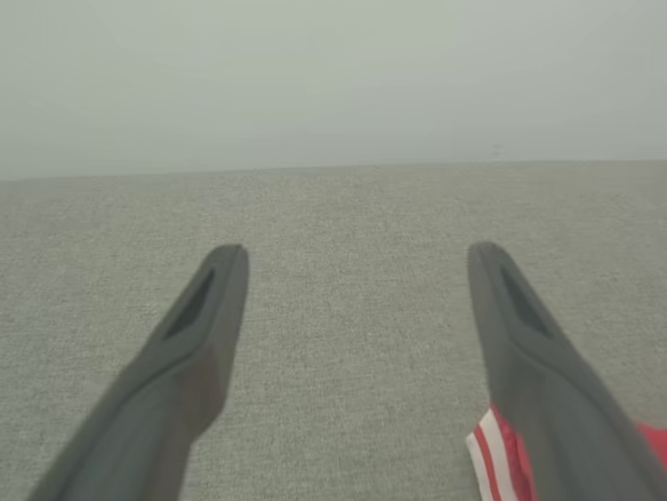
distance camera point 0,189
(1) 40.6 inches
(2) 18.6 inches
(3) 3.9 inches
(4) 8.5 inches
Answer: 2
What's the 3D distance point 57,419 to point 0,189?
(1) 5.3 inches
(2) 11.1 inches
(3) 1.2 inches
(4) 2.6 inches
Answer: 2
How far apart are point 61,267 and point 395,2 in real space, point to point?
(1) 64.9 inches
(2) 33.1 inches
(3) 16.8 inches
(4) 127.4 inches
Answer: 3
Estimate the camera's range to point 57,419.
(1) 10.4 inches
(2) 3.3 inches
(3) 4.8 inches
(4) 7.1 inches
Answer: 1
Along the viewing direction, how far away is point 395,2?
(1) 35.3 inches
(2) 23.2 inches
Answer: 2
From this vantage point, how far off is point 399,149?
(1) 26.8 inches
(2) 45.8 inches
Answer: 1
Report the depth value at point 561,464.
(1) 12.6 inches
(2) 5.8 inches
(3) 1.2 inches
(4) 2.6 inches
Answer: 4
Depth reading at point 634,484?
(1) 1.4 inches
(2) 2.4 inches
(3) 7.3 inches
(4) 4.2 inches
Answer: 2
